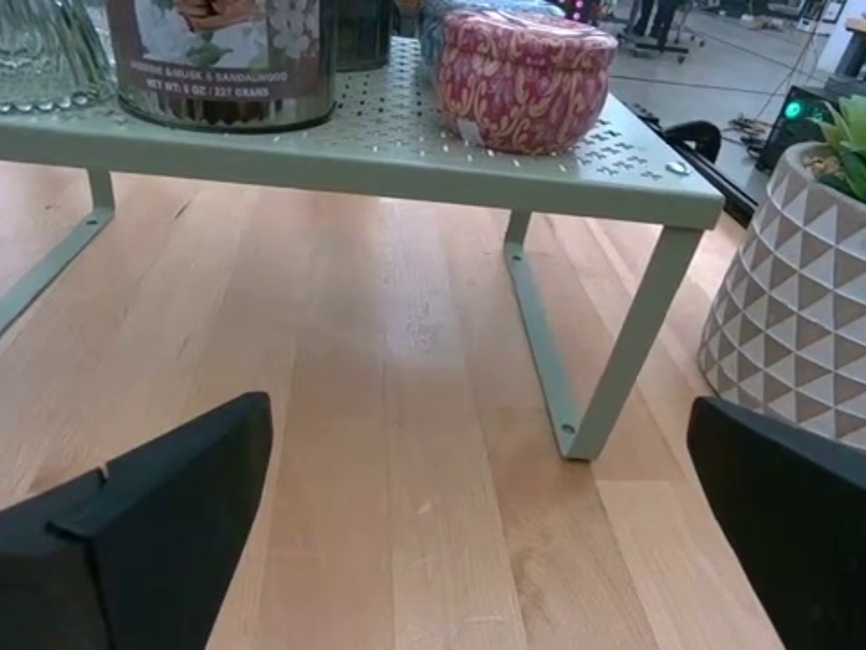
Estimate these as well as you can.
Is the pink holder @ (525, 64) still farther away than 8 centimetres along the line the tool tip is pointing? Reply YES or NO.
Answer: YES
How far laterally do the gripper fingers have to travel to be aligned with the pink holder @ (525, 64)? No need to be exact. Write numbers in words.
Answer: right two centimetres
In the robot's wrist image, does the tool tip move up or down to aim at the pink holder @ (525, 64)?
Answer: up
